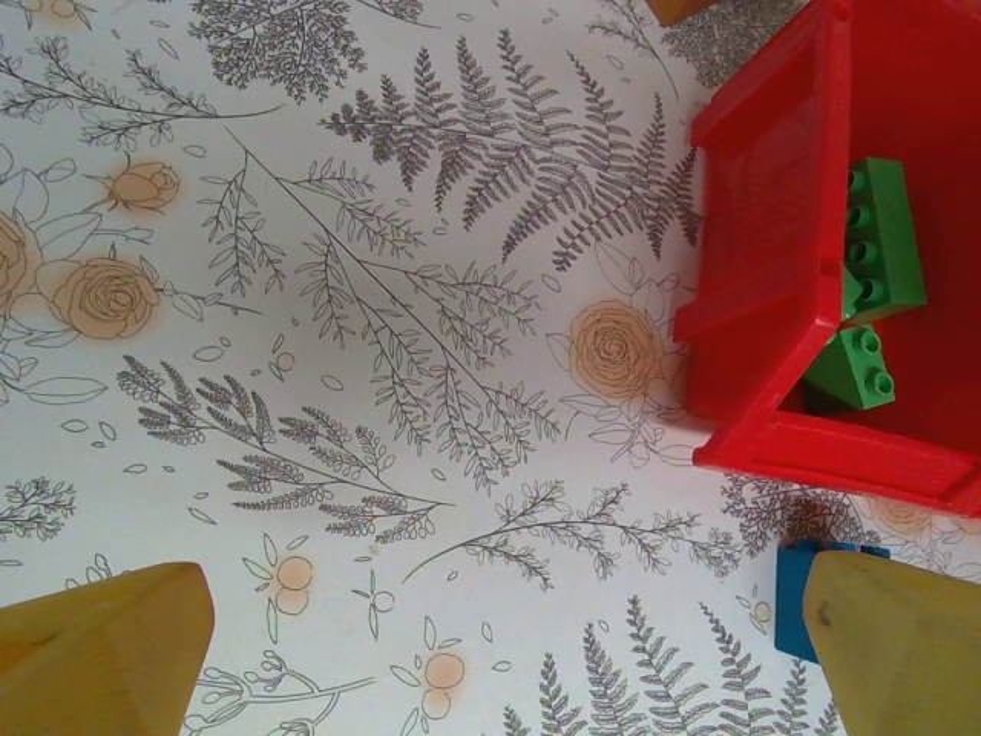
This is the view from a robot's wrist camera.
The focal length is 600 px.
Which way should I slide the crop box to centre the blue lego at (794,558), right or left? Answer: right
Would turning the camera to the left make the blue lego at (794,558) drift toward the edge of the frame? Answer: yes
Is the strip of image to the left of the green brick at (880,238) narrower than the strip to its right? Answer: no
